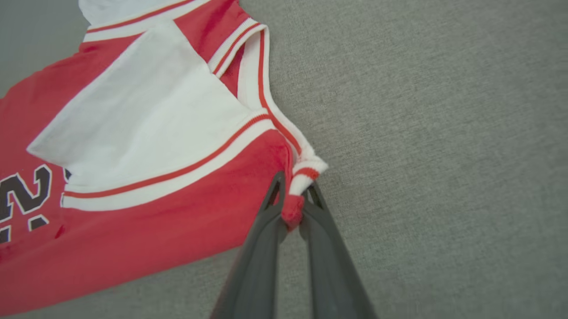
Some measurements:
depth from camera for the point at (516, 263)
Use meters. The point at (516, 263) sits about 0.109 m away.
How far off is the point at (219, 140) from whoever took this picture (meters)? That's 0.144 m.
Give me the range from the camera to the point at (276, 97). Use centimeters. Approximately 15.9 cm.
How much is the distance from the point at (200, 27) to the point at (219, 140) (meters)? ~0.099 m
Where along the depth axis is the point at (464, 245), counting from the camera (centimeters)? Depth: 11.6 cm.
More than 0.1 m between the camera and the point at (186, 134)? yep
